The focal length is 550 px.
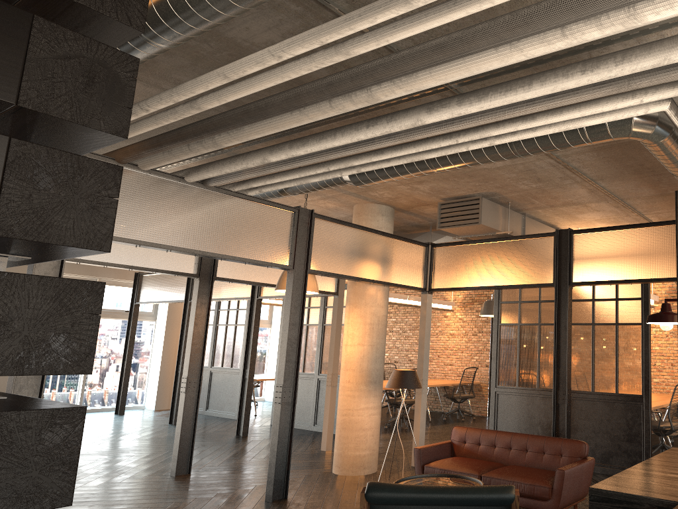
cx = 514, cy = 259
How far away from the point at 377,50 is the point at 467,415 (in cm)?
984

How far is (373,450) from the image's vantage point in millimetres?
6251

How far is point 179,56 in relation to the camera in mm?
3315

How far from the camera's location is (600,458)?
6580 millimetres

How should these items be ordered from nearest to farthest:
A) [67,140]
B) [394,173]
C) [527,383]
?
[67,140] → [394,173] → [527,383]

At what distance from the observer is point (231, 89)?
295cm

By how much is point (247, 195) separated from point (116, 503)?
9.56 feet

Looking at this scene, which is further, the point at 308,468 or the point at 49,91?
the point at 308,468

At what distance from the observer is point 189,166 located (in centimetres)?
538

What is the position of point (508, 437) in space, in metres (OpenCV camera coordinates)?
(-0.04, 1.70, 5.29)

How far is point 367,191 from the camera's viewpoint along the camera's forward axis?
19.9ft

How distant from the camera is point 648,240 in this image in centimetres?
560

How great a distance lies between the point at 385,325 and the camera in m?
6.54

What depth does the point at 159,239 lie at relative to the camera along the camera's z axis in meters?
4.33

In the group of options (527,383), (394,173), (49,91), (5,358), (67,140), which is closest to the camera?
(5,358)

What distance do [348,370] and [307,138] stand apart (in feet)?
11.0

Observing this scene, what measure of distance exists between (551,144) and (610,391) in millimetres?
3903

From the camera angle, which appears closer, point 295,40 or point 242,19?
point 295,40

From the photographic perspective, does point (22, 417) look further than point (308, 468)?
No

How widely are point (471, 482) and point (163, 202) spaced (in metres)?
3.32

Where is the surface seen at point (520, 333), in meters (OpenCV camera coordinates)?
(0.09, 0.99, 7.43)

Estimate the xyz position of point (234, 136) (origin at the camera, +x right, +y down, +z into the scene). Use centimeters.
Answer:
(-180, -80, 355)

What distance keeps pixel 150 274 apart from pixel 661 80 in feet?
37.0
